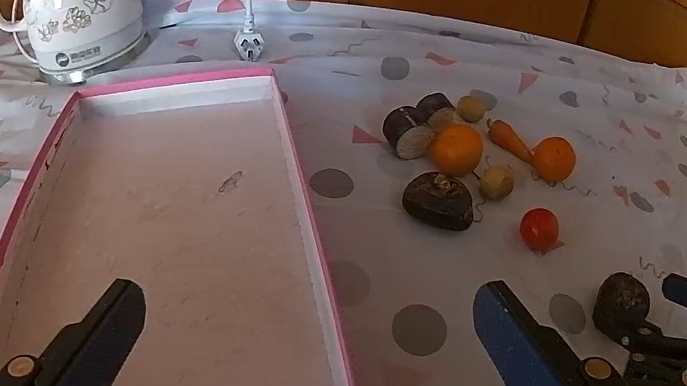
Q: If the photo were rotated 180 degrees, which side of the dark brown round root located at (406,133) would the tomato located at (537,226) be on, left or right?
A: left
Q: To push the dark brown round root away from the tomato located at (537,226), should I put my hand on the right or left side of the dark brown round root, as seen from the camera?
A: right
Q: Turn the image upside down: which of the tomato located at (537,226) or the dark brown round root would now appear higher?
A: the tomato
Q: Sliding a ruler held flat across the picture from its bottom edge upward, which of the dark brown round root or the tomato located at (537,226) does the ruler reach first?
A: the tomato
